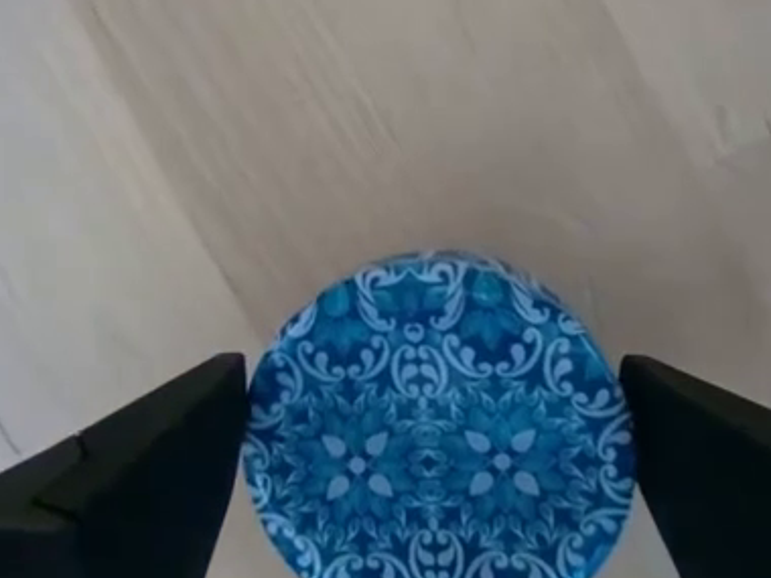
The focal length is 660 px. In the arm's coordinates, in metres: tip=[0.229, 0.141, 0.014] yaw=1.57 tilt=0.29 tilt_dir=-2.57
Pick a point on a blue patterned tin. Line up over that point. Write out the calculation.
Blue patterned tin: pixel (431, 443)
Going straight down, the gripper lands at: (442, 382)
Error right in the image ≈ -0.001 m
Error up in the image ≈ -0.007 m
Image right, in the arm's axes = (cos(yaw), sin(yaw)) = (cos(1.57), sin(1.57)) = (0.001, 1.000)
Image up, in the arm's axes = (-sin(yaw), cos(yaw)) = (-1.000, 0.001)
Move = error right * image right + error up * image up = -0.001 * (0.001, 1.000) + (-0.007) * (-1.000, 0.001) = (0.007, -0.001) m
New position = tip + move = (0.229, 0.141) + (0.007, -0.001) = (0.236, 0.140) m
Length of the move = sqrt(0.007^2 + (-0.001)^2) = 0.007 m
Lined up already (within 0.02 m)? 0.007 < 0.02, so yes
